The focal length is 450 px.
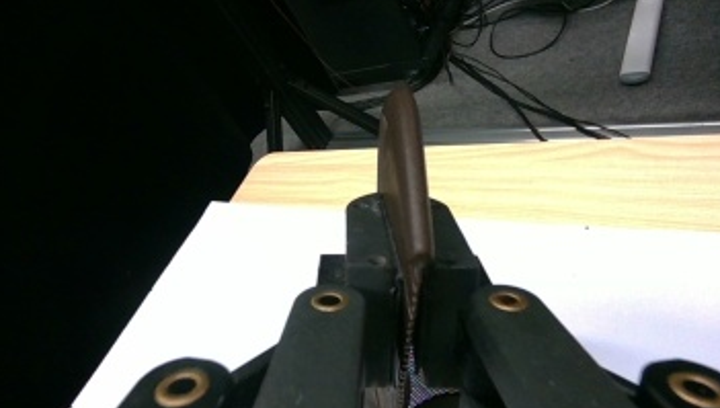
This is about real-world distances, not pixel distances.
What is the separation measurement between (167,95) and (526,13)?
1.270 metres

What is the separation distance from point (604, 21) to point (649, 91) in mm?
374

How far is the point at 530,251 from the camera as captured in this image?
299 millimetres

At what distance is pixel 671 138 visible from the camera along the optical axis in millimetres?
329

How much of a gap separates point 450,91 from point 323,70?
442mm

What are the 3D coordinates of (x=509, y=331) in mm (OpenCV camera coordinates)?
(22, 18, 65)

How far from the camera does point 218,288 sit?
16.58 inches

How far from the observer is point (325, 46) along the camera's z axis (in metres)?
1.562

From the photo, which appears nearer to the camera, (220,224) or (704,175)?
(704,175)

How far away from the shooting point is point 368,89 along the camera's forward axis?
170.3cm

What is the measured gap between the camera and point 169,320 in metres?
0.422

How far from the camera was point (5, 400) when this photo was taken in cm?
93.8

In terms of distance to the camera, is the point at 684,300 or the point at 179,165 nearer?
the point at 684,300

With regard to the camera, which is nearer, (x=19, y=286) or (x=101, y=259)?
(x=19, y=286)

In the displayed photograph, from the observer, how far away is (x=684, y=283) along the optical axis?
24.4 centimetres

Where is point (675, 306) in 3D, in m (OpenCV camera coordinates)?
(0.170, 0.055, 0.239)

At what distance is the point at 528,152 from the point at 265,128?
1344mm
